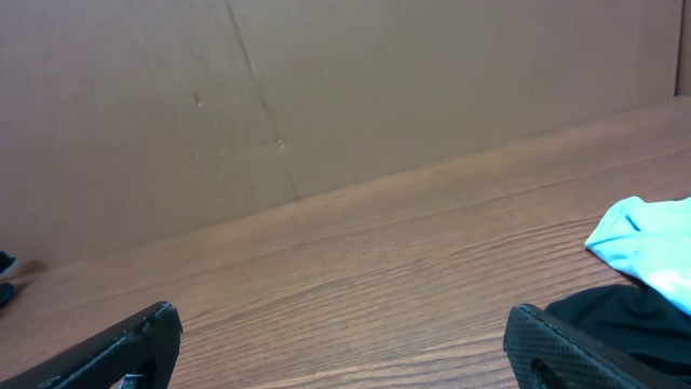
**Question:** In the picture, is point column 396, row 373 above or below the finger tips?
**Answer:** below

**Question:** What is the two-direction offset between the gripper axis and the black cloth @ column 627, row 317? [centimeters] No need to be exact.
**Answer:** right: 21 cm / down: 12 cm

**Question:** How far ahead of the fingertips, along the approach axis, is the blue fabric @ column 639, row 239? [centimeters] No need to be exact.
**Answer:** 20 cm

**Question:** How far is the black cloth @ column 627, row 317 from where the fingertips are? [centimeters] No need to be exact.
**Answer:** 28 cm

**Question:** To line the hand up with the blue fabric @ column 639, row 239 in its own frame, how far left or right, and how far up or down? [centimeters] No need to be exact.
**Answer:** right: 27 cm / down: 10 cm

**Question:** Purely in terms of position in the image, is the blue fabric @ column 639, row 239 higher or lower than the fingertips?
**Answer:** higher

